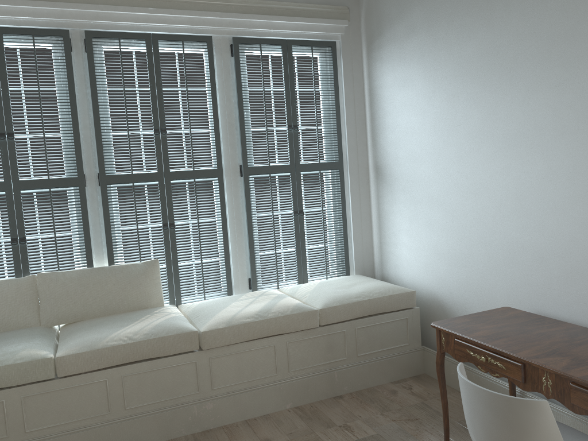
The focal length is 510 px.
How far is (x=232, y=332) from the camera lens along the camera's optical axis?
10.1ft

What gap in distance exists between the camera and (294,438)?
2.88 meters

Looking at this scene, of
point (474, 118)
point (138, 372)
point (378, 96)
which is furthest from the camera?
point (378, 96)

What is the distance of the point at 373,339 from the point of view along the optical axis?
11.5 ft

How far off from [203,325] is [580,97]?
2374mm

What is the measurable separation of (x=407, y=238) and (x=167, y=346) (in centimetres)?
194

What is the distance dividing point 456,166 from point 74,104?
8.35ft

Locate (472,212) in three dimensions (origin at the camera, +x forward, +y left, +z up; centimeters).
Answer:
(320, -112, 5)

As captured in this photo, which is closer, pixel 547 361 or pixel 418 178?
pixel 547 361

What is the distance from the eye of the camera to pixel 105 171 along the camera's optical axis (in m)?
3.47

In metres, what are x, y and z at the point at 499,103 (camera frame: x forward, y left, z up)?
(2.92, -1.18, 0.67)

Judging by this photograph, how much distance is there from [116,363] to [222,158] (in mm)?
1686

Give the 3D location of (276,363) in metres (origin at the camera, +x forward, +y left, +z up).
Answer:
(3.22, 0.11, -0.90)

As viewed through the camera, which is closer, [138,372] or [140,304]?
[138,372]

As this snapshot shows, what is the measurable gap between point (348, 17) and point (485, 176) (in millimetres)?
1896

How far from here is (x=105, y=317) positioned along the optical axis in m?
3.33

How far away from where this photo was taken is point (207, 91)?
12.4ft

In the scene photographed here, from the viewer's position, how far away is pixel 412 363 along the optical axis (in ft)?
11.9

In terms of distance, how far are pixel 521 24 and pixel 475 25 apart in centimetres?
35

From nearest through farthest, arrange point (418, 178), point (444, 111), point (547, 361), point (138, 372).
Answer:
point (547, 361) → point (138, 372) → point (444, 111) → point (418, 178)

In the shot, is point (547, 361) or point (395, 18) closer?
point (547, 361)

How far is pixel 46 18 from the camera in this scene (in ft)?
10.8

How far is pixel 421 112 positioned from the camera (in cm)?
358
